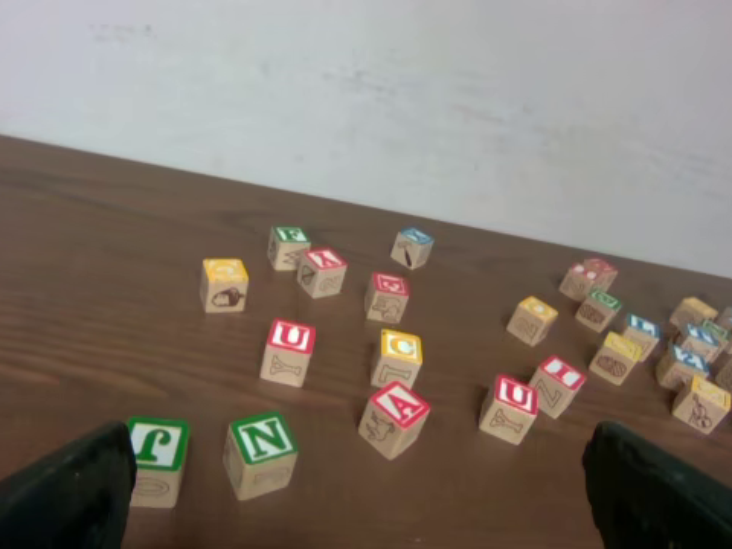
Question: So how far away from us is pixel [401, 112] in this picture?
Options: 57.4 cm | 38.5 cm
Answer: 57.4 cm

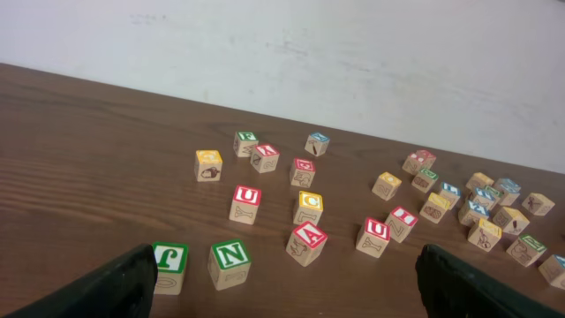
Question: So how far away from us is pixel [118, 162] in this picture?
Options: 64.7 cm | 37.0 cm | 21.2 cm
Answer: 37.0 cm

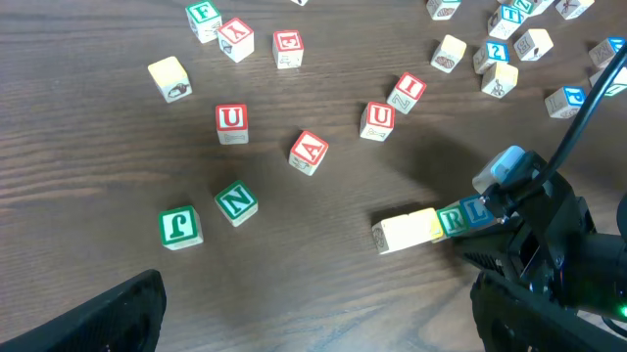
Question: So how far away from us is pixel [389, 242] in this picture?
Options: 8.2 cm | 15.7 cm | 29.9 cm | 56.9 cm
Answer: 29.9 cm

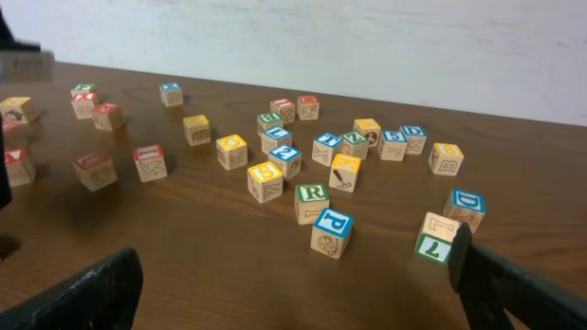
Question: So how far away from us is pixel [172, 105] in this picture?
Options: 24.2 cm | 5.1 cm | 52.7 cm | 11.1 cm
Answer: 52.7 cm

